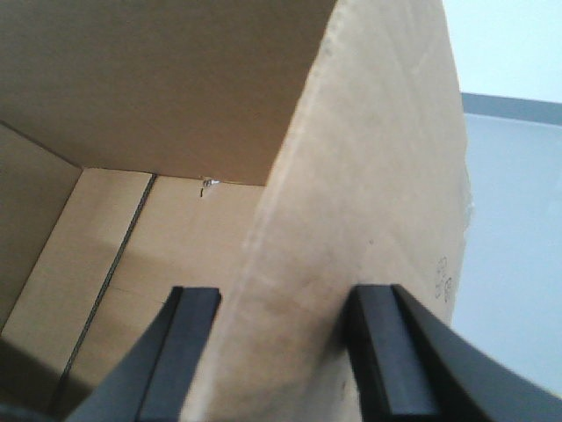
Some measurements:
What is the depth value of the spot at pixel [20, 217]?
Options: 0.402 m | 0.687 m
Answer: 0.402 m
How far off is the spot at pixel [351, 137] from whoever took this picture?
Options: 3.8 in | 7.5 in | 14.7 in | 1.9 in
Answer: 3.8 in
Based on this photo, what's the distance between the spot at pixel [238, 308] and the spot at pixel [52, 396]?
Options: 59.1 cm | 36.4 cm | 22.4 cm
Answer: 36.4 cm
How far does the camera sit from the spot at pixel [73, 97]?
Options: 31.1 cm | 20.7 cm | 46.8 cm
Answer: 31.1 cm
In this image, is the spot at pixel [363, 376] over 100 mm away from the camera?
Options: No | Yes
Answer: No
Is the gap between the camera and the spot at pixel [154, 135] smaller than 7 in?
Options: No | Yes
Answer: No
